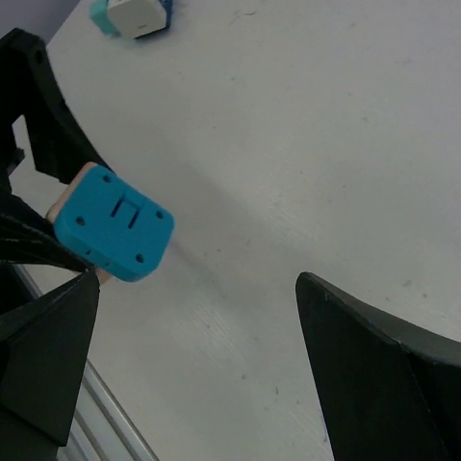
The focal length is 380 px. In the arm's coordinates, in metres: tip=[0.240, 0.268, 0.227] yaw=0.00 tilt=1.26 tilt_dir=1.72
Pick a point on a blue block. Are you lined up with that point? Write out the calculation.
Blue block: at (110, 224)
Going straight down, the gripper lands at: (303, 333)
Offset right in the picture ≈ -0.070 m
Offset up in the picture ≈ 0.047 m
Picture right, in the arm's axes = (cos(yaw), sin(yaw)) = (cos(0.00), sin(0.00)) = (1.000, 0.000)
Picture up, in the arm's axes = (-sin(yaw), cos(yaw)) = (0.000, 1.000)
Move = offset right × picture right + offset up × picture up = -0.070 × (1.000, 0.000) + 0.047 × (0.000, 1.000) = (-0.070, 0.047) m
New position = tip + move = (0.240, 0.268) + (-0.070, 0.047) = (0.170, 0.315) m
Distance to move = √((-0.070)² + 0.047²) = 0.084 m
Lined up (within 0.02 m)? 0.084 ≥ 0.02, so no
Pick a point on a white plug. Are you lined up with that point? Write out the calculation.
White plug: at (136, 17)
Going straight down, the gripper lands at: (303, 333)
Offset right in the picture ≈ -0.159 m
Offset up in the picture ≈ 0.388 m
Picture right, in the arm's axes = (cos(yaw), sin(yaw)) = (cos(0.00), sin(0.00)) = (1.000, 0.000)
Picture up, in the arm's axes = (-sin(yaw), cos(yaw)) = (0.000, 1.000)
Move = offset right × picture right + offset up × picture up = -0.159 × (1.000, 0.000) + 0.388 × (0.000, 1.000) = (-0.159, 0.388) m
New position = tip + move = (0.240, 0.268) + (-0.159, 0.388) = (0.081, 0.656) m
Distance to move = √((-0.159)² + 0.388²) = 0.419 m
Lined up (within 0.02 m)? 0.419 ≥ 0.02, so no
